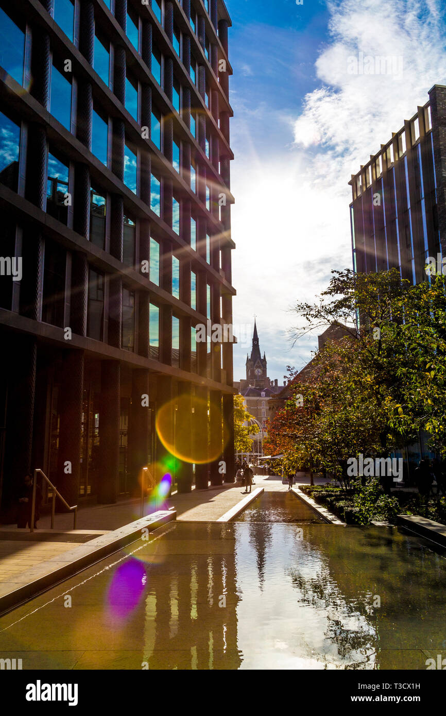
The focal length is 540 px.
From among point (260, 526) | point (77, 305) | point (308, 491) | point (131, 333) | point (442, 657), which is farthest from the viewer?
point (308, 491)

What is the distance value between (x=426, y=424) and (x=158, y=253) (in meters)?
18.5

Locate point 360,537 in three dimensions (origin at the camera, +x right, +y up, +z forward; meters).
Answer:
(3.12, -4.05, 12.25)

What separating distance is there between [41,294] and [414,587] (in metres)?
13.0

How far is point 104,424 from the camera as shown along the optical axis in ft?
67.7

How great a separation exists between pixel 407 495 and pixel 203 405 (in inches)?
594

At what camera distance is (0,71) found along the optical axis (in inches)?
574

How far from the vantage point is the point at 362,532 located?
12.9m

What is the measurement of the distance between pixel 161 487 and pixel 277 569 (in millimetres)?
18173

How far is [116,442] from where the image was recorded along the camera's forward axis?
20656 millimetres

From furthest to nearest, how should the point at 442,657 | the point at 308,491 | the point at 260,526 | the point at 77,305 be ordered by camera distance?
the point at 308,491, the point at 77,305, the point at 260,526, the point at 442,657

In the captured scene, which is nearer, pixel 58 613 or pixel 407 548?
pixel 58 613

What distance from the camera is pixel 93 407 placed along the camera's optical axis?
865 inches

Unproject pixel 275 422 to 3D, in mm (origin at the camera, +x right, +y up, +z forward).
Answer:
(3876, -4754, 40156)

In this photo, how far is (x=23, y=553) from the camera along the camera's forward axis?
962cm

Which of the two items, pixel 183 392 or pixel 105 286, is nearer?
pixel 105 286

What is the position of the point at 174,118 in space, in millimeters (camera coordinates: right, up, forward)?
(-2537, 12603, 28531)

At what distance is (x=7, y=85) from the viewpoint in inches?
584

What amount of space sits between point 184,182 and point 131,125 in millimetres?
6656

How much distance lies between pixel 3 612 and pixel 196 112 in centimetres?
3219

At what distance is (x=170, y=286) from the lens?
88.2ft

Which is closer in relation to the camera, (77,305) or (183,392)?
(77,305)

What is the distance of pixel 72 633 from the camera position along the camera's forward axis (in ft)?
19.0
